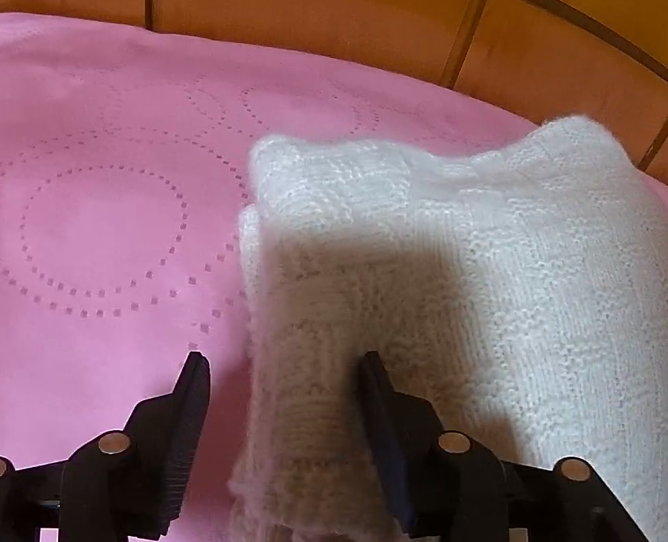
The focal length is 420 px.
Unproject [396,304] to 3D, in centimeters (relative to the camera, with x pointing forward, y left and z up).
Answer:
(14.8, -2.2, -1.2)

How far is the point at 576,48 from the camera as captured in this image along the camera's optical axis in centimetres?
45.1

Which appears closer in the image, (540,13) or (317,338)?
(317,338)

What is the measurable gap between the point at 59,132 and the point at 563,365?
35.2 cm

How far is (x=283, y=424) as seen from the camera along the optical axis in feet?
0.380

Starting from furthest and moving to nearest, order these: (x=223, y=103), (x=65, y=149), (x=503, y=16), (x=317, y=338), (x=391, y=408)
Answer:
(x=503, y=16) → (x=223, y=103) → (x=65, y=149) → (x=317, y=338) → (x=391, y=408)

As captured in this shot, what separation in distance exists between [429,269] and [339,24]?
43.7 centimetres

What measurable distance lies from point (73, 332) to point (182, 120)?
0.661 feet

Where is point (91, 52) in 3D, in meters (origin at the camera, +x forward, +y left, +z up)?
(0.366, 0.265, 0.247)

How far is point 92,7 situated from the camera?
0.419 meters

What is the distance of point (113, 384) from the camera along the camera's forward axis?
0.164m

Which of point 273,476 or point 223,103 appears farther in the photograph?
point 223,103

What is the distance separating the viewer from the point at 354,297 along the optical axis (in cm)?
14.4

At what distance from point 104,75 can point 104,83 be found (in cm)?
2.1

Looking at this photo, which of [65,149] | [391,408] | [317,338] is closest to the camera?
[391,408]

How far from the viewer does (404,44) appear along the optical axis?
484 mm

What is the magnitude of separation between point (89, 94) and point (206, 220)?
0.206m

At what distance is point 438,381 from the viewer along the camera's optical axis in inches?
5.40

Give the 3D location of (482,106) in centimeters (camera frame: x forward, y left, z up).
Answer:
(49.8, -20.0, 21.2)

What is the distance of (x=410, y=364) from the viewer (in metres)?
0.139

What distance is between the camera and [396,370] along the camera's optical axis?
137 mm

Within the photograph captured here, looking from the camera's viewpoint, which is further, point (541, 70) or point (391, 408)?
point (541, 70)

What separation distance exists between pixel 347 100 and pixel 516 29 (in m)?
0.278
